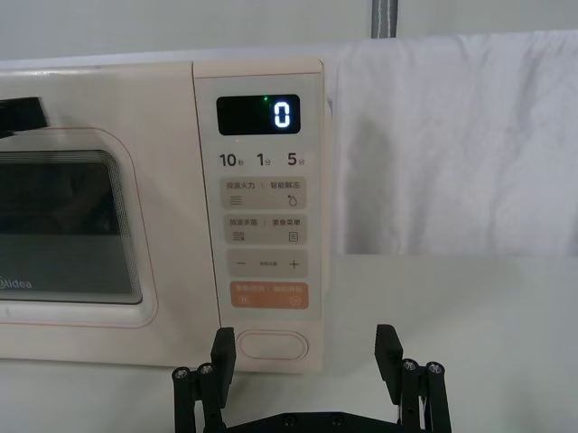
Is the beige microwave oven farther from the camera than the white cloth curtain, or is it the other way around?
the white cloth curtain
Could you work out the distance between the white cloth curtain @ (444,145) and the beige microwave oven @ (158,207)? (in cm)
45.8cm
